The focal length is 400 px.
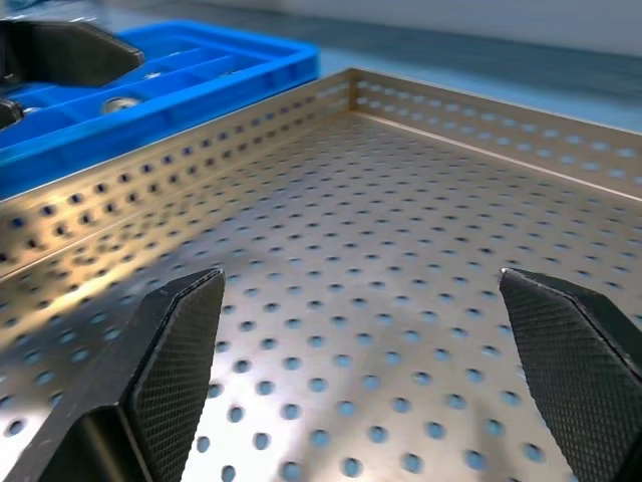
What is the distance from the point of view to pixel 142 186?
0.240 m

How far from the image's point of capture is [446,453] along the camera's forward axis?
0.452 ft

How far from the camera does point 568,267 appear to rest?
201 mm

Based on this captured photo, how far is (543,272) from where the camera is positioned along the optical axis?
200 mm

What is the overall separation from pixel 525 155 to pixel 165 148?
24.5 centimetres

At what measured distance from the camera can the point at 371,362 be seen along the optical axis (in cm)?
16.7

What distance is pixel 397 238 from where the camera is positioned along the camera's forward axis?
225 mm

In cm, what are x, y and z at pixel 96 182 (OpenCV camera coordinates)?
(-12.1, -3.4, 22.2)

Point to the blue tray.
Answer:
(200,61)

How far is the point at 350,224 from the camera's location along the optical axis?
0.239 meters

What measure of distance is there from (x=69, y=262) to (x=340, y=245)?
153mm

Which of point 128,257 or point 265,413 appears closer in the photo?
point 265,413

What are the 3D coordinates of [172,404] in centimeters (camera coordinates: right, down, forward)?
(-2.4, 2.7, 6.6)

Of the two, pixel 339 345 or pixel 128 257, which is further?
pixel 128 257

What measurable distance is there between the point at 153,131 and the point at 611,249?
275 mm

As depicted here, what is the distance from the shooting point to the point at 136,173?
236 millimetres

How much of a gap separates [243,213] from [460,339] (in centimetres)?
14.7
